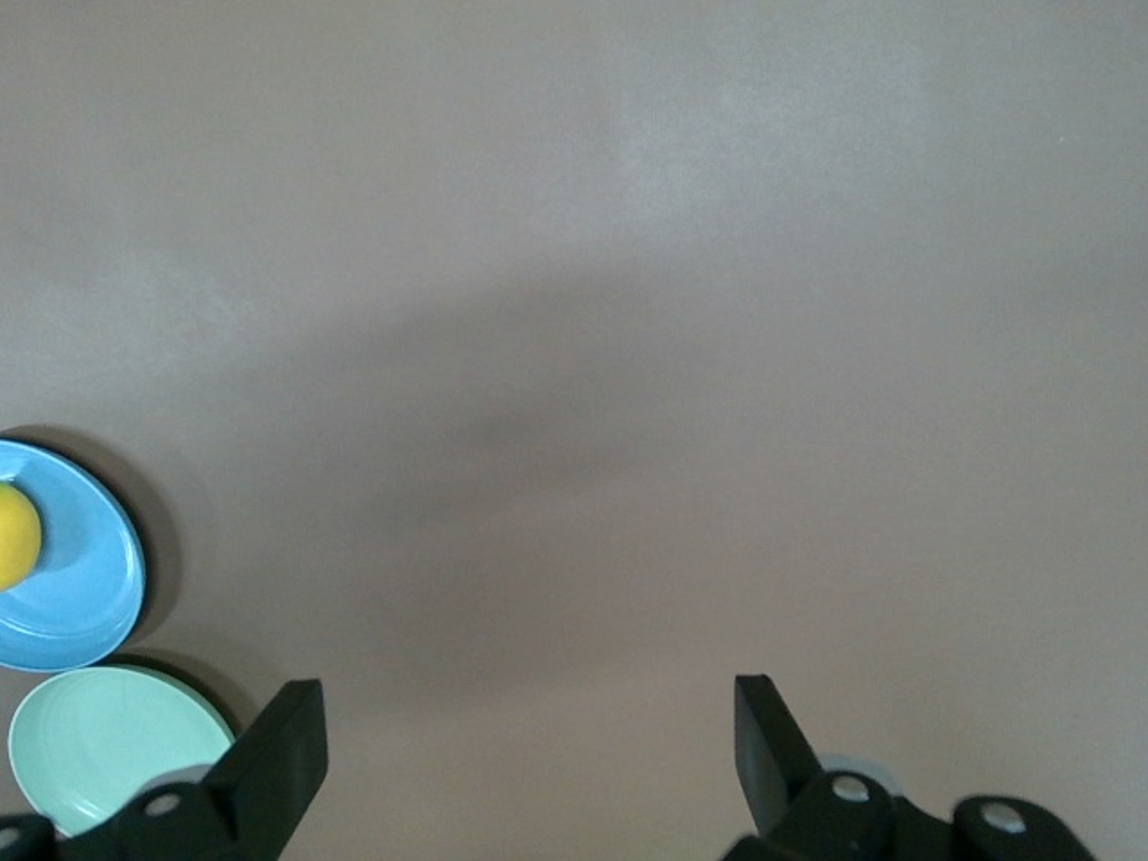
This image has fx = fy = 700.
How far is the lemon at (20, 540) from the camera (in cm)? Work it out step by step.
True size ≈ 6.9 cm
Edges: (20, 492), (20, 582)
Apparent size = 582 - 492 = 90 px
Distance = focal length · true size / apparent size = 700 · 6.9 / 90 = 53.7 cm
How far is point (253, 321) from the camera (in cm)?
49.0
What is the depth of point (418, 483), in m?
0.517
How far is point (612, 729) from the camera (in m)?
0.569
